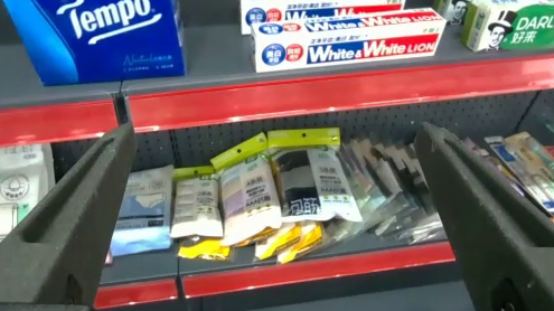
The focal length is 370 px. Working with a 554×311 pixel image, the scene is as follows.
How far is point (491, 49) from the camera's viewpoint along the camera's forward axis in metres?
0.448

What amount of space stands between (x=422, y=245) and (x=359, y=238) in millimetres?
115

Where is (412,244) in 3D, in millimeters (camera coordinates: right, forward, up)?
(250, 714, -167)

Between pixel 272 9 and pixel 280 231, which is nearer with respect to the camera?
pixel 272 9

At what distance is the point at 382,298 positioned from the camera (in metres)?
1.033

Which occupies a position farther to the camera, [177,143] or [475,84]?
[177,143]

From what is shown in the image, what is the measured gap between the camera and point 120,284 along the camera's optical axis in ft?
2.167

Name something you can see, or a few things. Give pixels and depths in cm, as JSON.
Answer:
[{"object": "blue tissue box", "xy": [88, 9], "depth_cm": 33.5}]

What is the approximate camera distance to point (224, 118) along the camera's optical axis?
39.6 cm

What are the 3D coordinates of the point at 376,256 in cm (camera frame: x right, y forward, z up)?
(18.2, 70.3, -18.9)

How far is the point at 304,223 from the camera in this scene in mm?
675

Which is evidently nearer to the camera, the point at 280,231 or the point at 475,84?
the point at 475,84

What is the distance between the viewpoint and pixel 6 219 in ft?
2.111

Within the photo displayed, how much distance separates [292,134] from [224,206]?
0.215 meters

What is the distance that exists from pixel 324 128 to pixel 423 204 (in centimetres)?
26.5

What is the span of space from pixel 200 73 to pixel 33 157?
497mm

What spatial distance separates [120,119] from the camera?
38.5 centimetres

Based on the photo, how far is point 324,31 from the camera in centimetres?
38.5
